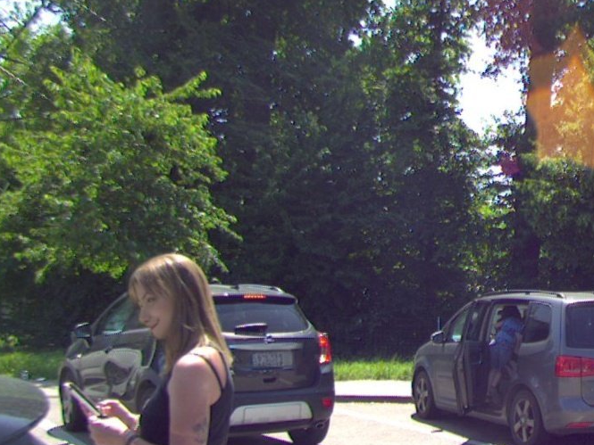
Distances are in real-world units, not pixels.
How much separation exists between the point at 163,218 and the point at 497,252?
1237 centimetres

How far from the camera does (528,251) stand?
1129 inches

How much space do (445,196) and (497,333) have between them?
17.4 m

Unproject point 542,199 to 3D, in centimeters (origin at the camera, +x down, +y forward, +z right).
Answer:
(-51, 1785, 502)

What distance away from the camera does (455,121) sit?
1077 inches

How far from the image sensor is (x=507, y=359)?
9715 mm

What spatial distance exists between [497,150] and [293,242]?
7.05m

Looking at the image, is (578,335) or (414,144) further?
(414,144)

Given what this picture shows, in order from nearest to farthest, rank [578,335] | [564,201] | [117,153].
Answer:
[578,335], [564,201], [117,153]

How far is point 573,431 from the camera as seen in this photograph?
8.41 metres

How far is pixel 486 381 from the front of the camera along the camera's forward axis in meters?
9.85

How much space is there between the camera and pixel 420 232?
29482mm

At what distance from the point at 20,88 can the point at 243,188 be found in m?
8.08

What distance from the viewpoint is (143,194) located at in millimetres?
20119

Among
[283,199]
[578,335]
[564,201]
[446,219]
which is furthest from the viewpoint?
[446,219]

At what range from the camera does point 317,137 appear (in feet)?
91.6

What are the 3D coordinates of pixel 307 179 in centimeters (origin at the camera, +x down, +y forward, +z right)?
(-121, 2724, 39)

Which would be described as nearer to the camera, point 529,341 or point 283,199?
point 529,341

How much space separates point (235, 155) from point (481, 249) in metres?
8.09

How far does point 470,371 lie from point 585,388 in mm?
1375

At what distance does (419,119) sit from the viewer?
1048 inches

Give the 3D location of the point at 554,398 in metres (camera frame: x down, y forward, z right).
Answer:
(1.65, 8.35, 2.49)

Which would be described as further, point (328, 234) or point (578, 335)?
point (328, 234)
